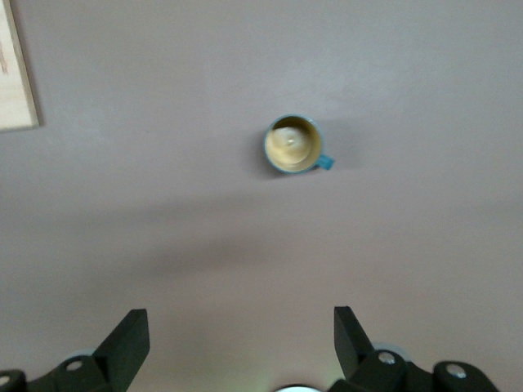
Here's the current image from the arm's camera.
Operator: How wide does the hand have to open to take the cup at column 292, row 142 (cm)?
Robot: It's about 9.5 centimeters across.
